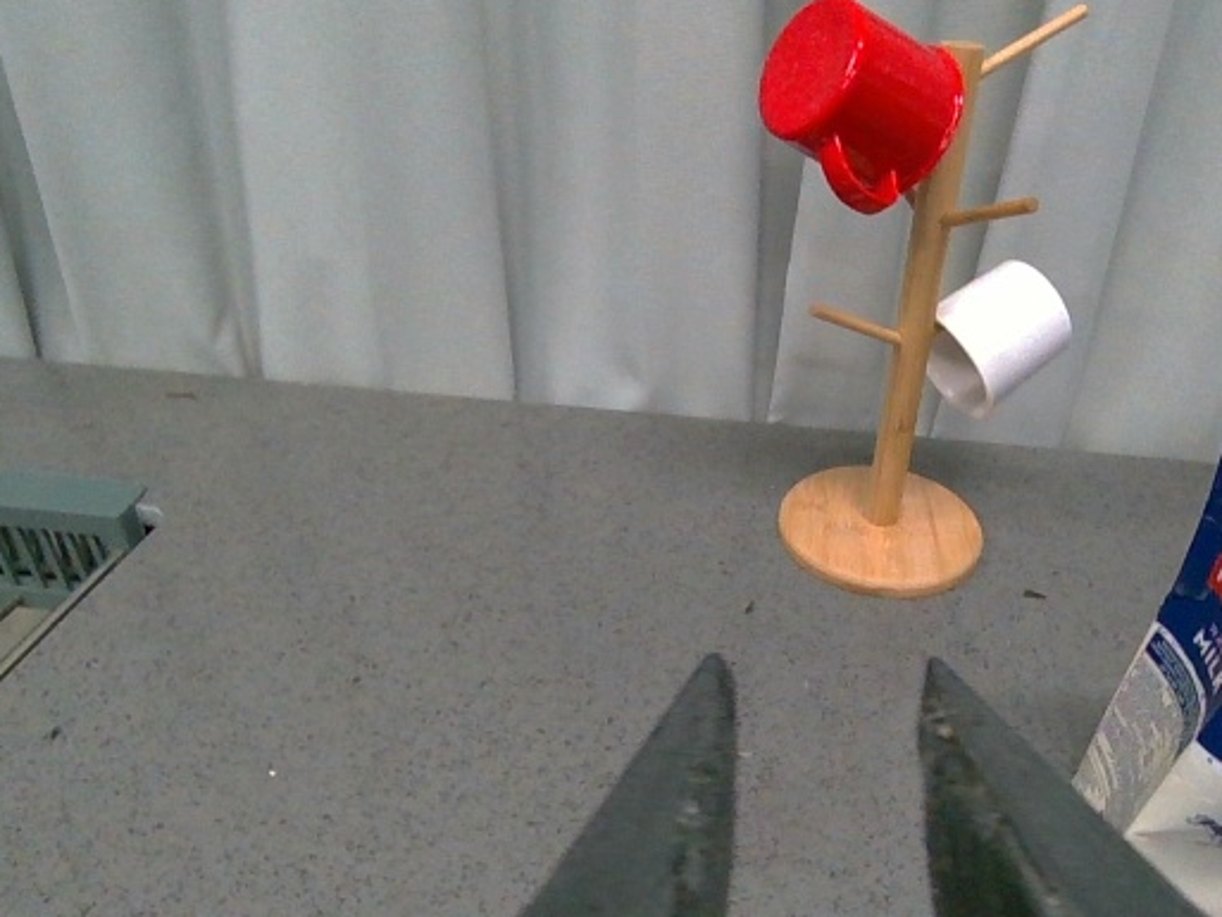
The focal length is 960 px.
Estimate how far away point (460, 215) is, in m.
0.666
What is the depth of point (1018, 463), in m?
0.709
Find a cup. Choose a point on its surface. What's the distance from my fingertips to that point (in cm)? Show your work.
Where the fingertips would meet: pixel (821, 685), depth: about 10.2 cm
Cup: pixel (1004, 325), depth: about 52.6 cm
Ahead = object depth - fingertip depth = 52.6 - 10.2 = 42.4 cm
Right of the fingertips: about 14.4 cm
Down from the fingertips: about -12.2 cm
Distance = sqrt(ahead^2 + right^2 + down^2) = sqrt(42.4^2 + 14.4^2 + (-12.2)^2) = 46.4 cm
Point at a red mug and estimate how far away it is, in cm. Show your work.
Position in the image: (865, 98)
Opposite edges: (788, 23), (934, 163)
Size in pixels = sqrt((934 - 788)^2 + (163 - 23)^2) = 202 px
Actual size: about 9.3 cm
Depth = focal length * actual size / size in pixels = 960 * 9.3 / 202 = 44.2 cm
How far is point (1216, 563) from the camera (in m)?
0.353
